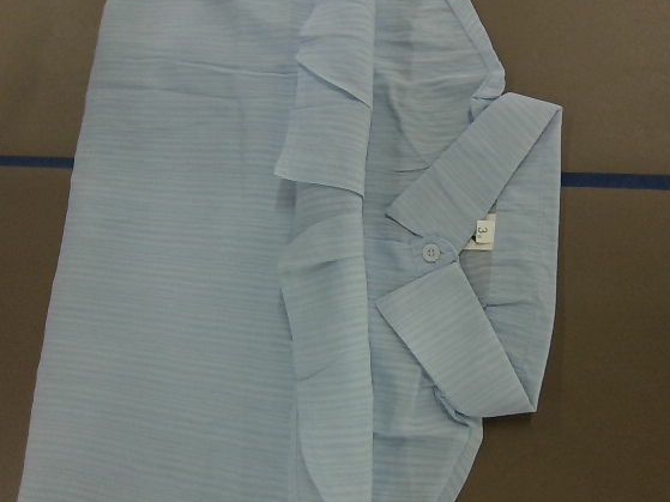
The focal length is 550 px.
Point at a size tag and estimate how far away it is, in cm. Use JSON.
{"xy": [483, 239], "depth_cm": 37.4}
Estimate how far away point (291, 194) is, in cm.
41.9
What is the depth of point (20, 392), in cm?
44.5
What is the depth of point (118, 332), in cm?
42.7
